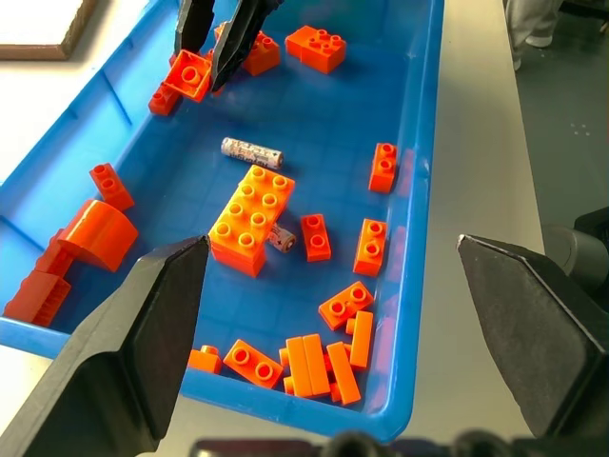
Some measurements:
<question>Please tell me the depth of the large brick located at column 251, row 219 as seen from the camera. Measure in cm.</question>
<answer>21.4 cm</answer>
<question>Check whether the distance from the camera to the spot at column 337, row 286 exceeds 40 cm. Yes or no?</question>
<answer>No</answer>
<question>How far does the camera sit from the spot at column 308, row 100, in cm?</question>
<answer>30.9 cm</answer>
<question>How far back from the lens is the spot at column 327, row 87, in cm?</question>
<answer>31.8 cm</answer>
